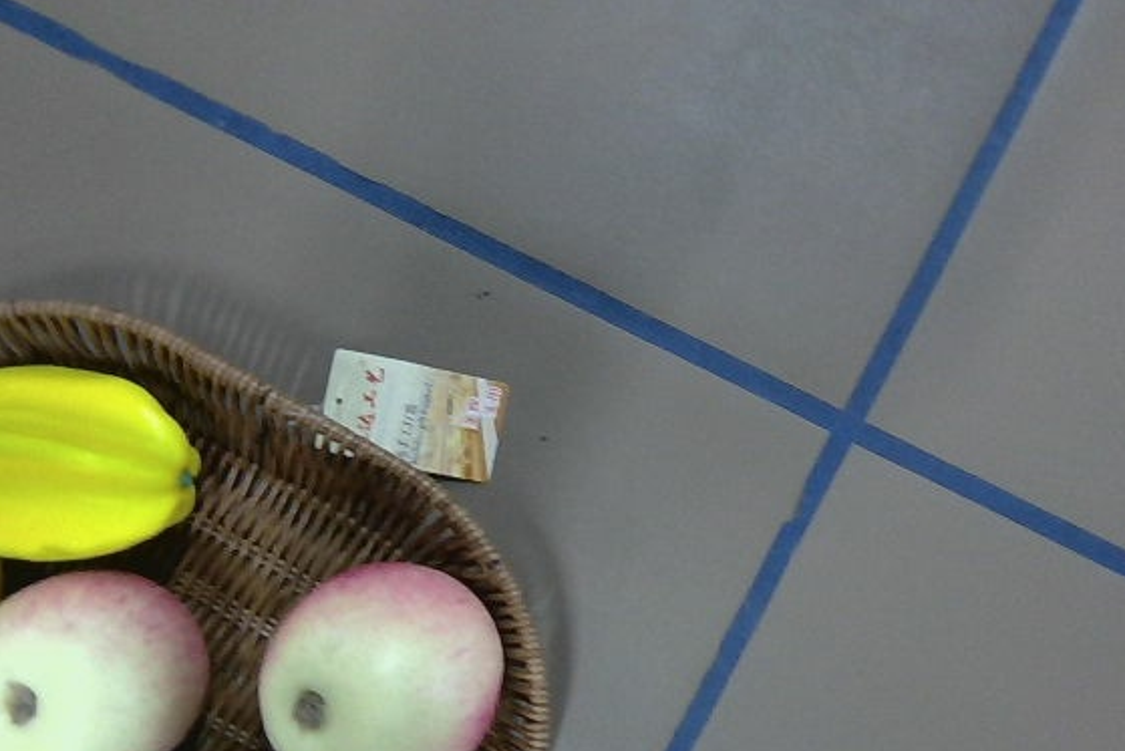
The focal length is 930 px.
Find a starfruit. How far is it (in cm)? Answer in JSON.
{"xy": [61, 464], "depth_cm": 32.1}
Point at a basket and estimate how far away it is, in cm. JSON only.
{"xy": [302, 500], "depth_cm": 37.9}
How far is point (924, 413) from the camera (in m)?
0.39
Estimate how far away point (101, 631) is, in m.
0.32
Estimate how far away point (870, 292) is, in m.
0.38
